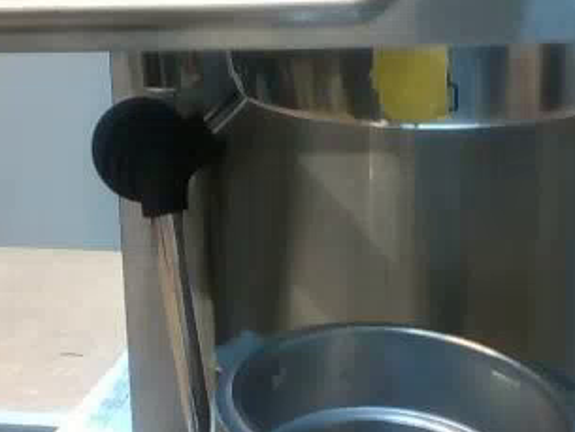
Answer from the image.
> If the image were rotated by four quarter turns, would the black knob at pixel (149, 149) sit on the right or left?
left
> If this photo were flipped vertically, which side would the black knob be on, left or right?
left
